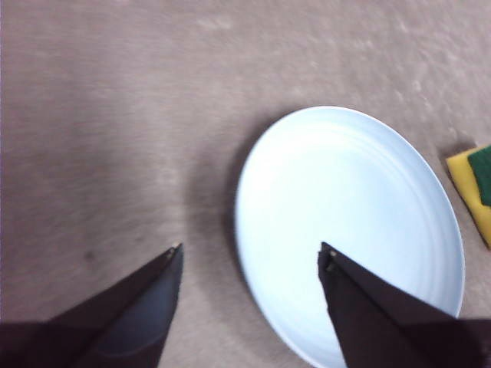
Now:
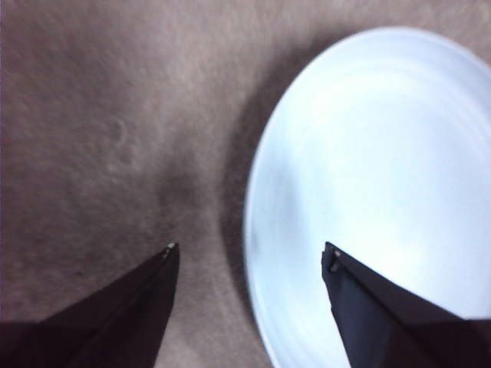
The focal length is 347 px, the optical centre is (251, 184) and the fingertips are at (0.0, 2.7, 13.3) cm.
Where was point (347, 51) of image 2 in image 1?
[302, 118]
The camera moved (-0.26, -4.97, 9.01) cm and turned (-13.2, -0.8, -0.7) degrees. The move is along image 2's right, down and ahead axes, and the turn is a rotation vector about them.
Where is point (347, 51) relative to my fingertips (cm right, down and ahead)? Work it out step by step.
In image 1: (302, 118)
Lens distortion: small
Without the rotation = (302, 118) rotated by (13.2, 0.8, 0.7) degrees = (312, 30)
Parallax in x = 312 − 347 = -35 px
Pixels from centre = 312 − 251 = 61 px
Depth = (focal length × move right − pixels from centre × move ahead) ÷ parallax = (347 × (-0.26) − 61 × 9.01) ÷ (-35) = (-90.22 − 549.61) ÷ (-35) = -639.83 ÷ (-35) = 18.3 cm
Right of the camera = (x − centre x) × depth ÷ focal length = (347 − 251) × 18.3 ÷ 347 = 5.1 cm
Down from the camera = (y − centre y) × depth ÷ focal length = (51 − 184) × 18.3 ÷ 347 = -7.0 cm
From the fingertips = (right, down, depth) − fingertips = (5.1, -7.0, 18.3) − (0.0, 2.7, 13.3) = (5.1, -9.7, 5.0) cm
Would the fingertips close on that exact spot? no
